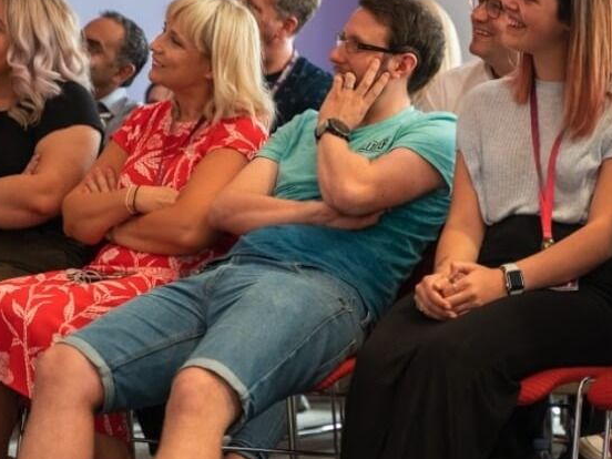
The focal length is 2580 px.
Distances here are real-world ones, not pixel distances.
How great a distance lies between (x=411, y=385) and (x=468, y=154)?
83 cm

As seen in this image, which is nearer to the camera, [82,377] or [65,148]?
[82,377]

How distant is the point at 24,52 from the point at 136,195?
0.82 metres

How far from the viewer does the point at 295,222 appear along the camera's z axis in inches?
230

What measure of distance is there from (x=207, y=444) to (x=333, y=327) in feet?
2.02

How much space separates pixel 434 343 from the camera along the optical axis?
4.97 meters

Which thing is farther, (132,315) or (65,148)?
(65,148)

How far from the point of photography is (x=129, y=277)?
619 centimetres

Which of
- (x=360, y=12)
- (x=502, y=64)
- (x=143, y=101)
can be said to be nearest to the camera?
(x=360, y=12)

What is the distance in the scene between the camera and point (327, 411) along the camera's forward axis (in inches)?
399

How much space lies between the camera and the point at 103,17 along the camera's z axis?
918 centimetres

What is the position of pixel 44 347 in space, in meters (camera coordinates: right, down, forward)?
(-0.60, 0.27, 5.90)

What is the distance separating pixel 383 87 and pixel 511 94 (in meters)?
0.42

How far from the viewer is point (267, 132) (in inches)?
258

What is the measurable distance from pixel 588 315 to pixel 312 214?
872 mm

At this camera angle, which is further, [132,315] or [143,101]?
[143,101]

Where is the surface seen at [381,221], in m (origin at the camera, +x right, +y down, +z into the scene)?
(0.17, -0.02, 5.85)

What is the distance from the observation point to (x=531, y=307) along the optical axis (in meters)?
5.10

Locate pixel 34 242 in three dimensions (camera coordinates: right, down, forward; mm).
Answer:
(-713, 34, 6790)

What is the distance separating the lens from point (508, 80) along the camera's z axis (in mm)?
5780

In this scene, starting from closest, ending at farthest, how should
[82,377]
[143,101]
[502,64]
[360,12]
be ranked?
1. [82,377]
2. [360,12]
3. [502,64]
4. [143,101]

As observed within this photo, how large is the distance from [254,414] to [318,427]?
4.28 metres

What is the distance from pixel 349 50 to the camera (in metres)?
6.07
